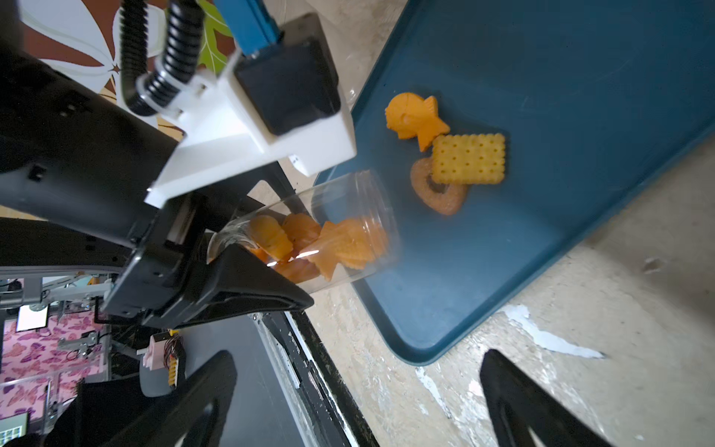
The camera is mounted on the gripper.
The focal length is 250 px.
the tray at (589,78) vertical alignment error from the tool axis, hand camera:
9.3 cm up
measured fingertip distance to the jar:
8.5 cm
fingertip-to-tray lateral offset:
13.7 cm right
